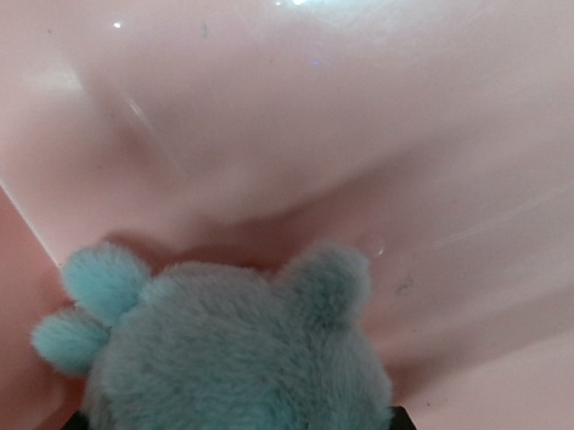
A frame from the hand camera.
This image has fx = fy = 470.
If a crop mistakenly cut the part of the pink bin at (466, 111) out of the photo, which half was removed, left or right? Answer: right
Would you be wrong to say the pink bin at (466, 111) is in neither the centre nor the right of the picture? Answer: yes
